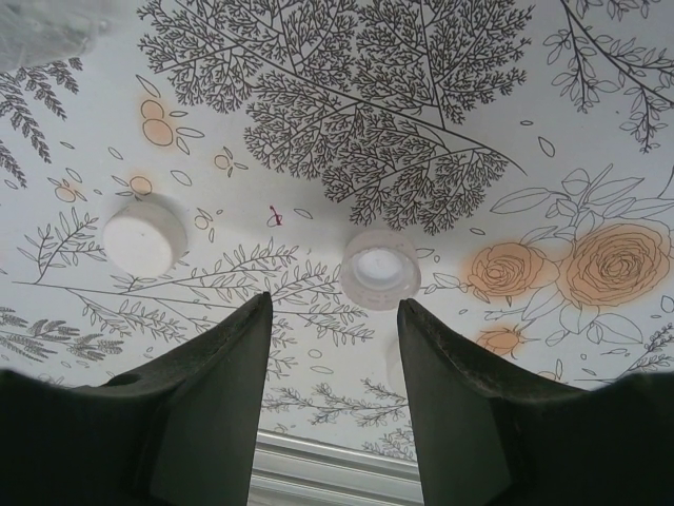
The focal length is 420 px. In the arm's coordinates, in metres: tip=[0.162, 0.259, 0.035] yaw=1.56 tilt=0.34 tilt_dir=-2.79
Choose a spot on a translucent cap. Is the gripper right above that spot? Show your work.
Translucent cap: at (379, 269)
Going straight down, the gripper lands at: (339, 280)
Error right in the image ≈ 0.016 m
Error up in the image ≈ 0.006 m
Image right, in the arm's axes = (cos(yaw), sin(yaw)) = (cos(1.56), sin(1.56)) = (0.011, 1.000)
Image up, in the arm's axes = (-sin(yaw), cos(yaw)) = (-1.000, 0.011)
Move = error right × image right + error up × image up = 0.016 × (0.011, 1.000) + 0.006 × (-1.000, 0.011) = (-0.006, 0.016) m
Target = tip + move = (0.162, 0.259) + (-0.006, 0.016) = (0.156, 0.275) m
Length of the move = √((-0.006)² + 0.016²) = 0.017 m
Lined up (within 0.02 m)? 0.017 < 0.02, so yes
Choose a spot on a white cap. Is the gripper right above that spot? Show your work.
White cap: at (145, 237)
Going straight down, the gripper lands at: (339, 280)
Error right in the image ≈ -0.074 m
Error up in the image ≈ 0.015 m
Image right, in the arm's axes = (cos(yaw), sin(yaw)) = (cos(1.56), sin(1.56)) = (0.011, 1.000)
Image up, in the arm's axes = (-sin(yaw), cos(yaw)) = (-1.000, 0.011)
Move = error right × image right + error up × image up = -0.074 × (0.011, 1.000) + 0.015 × (-1.000, 0.011) = (-0.016, -0.074) m
Target = tip + move = (0.162, 0.259) + (-0.016, -0.074) = (0.146, 0.185) m
Length of the move = √((-0.016)² + (-0.074)²) = 0.076 m
Lined up (within 0.02 m)? 0.076 ≥ 0.02, so no
